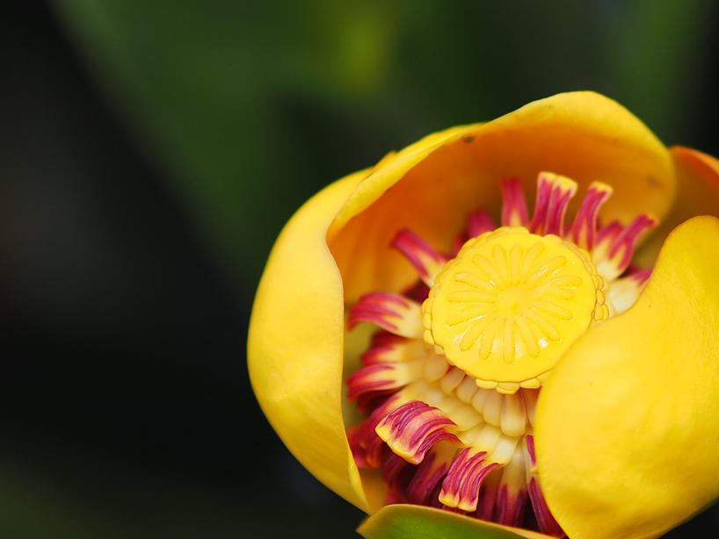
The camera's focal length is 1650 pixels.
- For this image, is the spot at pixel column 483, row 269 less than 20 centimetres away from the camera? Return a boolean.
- True
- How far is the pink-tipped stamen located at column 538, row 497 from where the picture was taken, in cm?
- It's 11.5 centimetres away.
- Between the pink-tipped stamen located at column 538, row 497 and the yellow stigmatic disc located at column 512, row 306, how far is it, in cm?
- Roughly 1.4 centimetres in a straight line.
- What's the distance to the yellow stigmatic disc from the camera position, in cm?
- 11.7 centimetres, roughly.
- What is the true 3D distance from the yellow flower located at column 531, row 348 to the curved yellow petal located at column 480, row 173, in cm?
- 1.9 centimetres
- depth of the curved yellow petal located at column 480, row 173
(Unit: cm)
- Depth: 12.8 centimetres.
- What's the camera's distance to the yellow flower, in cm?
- 11.4 centimetres, roughly.
